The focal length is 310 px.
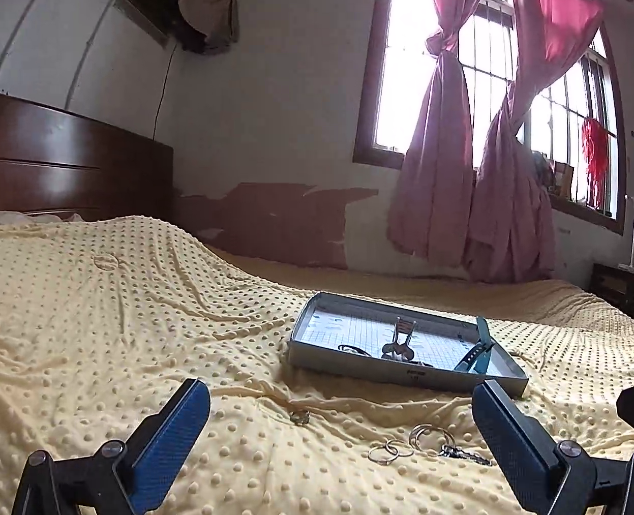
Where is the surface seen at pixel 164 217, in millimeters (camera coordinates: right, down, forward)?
(-691, -194, 1303)

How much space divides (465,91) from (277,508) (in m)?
1.63

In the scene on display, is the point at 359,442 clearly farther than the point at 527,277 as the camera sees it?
No

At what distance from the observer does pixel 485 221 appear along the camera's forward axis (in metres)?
1.27

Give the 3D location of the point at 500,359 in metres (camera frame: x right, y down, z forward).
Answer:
(0.312, 0.168, 0.447)

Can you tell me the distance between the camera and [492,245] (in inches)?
50.47

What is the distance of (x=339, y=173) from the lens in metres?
1.36

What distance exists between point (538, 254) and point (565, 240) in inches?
10.04

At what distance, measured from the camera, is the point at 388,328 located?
55.3cm

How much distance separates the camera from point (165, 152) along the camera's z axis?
124.6cm

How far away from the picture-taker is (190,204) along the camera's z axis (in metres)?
1.41

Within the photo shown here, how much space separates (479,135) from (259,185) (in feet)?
3.60

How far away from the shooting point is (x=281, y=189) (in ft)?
4.55

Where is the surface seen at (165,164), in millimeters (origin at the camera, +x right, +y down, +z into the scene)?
(-683, -432, 1256)

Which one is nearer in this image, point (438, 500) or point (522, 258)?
point (438, 500)

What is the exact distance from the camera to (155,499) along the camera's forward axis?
0.185ft

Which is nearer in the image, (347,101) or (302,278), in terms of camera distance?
(302,278)

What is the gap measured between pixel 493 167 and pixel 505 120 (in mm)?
299

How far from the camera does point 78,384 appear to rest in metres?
0.23

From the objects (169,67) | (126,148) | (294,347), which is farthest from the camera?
(169,67)

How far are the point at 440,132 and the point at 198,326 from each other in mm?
1268

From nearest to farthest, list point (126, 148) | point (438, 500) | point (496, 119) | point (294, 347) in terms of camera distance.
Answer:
point (438, 500)
point (294, 347)
point (126, 148)
point (496, 119)

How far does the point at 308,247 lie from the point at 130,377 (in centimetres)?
115.5
